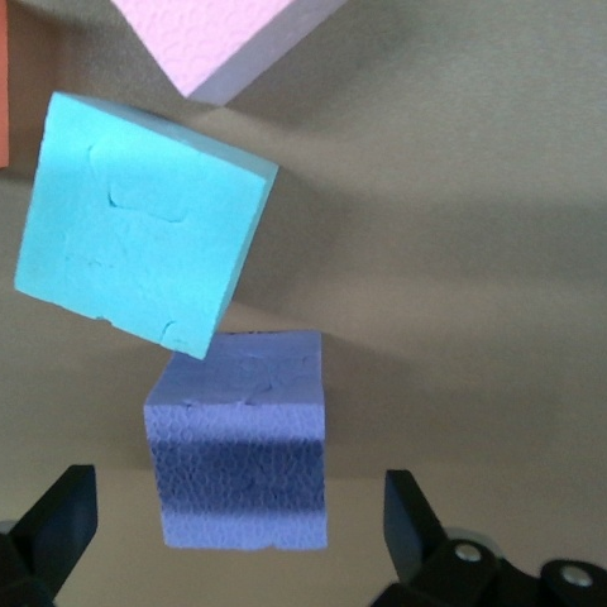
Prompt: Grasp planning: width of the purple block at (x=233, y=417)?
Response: Close to 2.2 in.

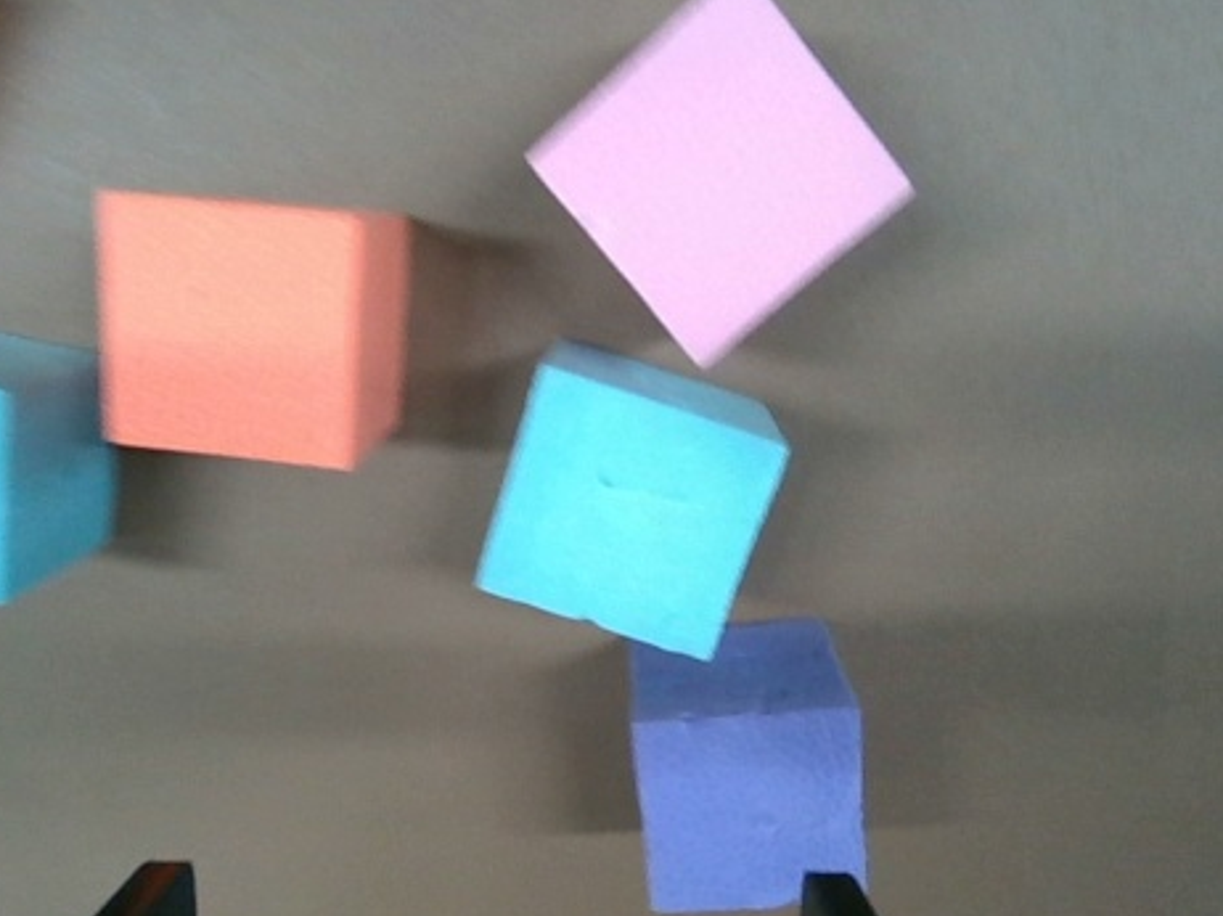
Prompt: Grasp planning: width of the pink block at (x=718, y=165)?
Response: Close to 2.3 in.

